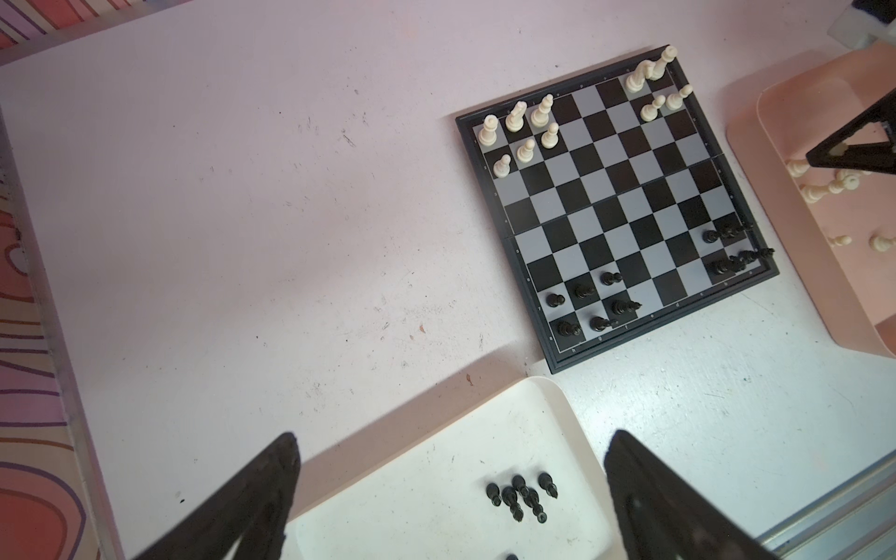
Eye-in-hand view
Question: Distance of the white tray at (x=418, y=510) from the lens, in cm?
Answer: 28.1 cm

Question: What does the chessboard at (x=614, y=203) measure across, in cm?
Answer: 24.8 cm

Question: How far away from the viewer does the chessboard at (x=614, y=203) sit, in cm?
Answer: 31.0 cm

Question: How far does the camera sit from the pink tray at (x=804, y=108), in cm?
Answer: 35.6 cm

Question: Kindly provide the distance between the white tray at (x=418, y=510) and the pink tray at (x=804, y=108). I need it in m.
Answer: 0.577 m

